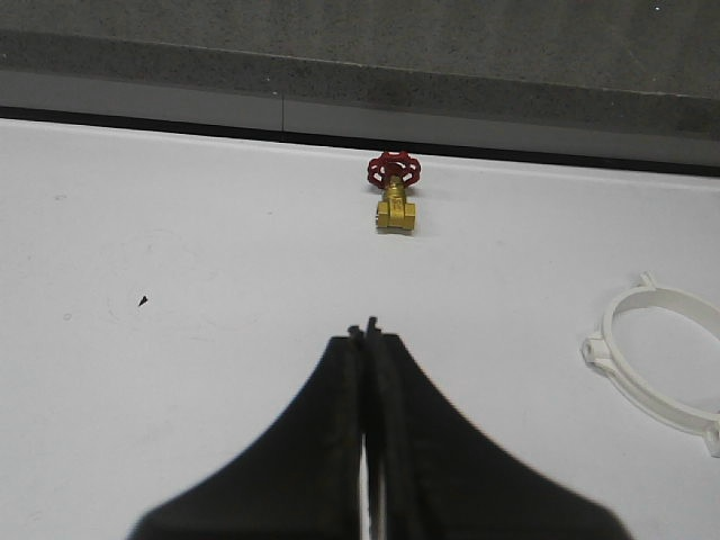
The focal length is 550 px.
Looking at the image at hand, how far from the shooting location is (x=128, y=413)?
35.3 centimetres

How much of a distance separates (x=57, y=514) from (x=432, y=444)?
313mm

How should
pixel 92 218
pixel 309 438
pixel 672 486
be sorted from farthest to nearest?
1. pixel 92 218
2. pixel 672 486
3. pixel 309 438

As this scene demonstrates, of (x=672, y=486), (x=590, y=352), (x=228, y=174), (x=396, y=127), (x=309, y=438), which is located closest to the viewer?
(x=309, y=438)

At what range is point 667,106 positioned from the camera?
0.564 meters

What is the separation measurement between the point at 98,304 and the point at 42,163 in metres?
0.197

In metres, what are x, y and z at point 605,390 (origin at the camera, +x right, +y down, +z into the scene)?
(0.177, 0.106, 0.402)

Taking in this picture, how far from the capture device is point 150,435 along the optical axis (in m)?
0.344

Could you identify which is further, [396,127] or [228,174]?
[396,127]

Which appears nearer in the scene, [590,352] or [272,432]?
[272,432]

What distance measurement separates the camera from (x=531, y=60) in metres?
0.539

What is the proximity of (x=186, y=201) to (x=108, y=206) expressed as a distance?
2.57 inches

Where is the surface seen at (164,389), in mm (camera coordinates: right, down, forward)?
(-130, 96, 368)

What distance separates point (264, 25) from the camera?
0.518 metres

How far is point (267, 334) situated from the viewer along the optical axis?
1.339ft

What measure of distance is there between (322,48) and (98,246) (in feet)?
0.889

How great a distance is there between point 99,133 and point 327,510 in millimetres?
592

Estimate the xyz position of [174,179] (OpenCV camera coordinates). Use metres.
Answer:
(-0.178, -0.063, 0.530)

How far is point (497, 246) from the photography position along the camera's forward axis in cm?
50.6

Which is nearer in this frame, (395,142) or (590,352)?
(590,352)

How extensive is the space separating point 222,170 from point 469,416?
1.091ft

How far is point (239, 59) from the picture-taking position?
1.739ft

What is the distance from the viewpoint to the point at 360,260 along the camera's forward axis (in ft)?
1.560
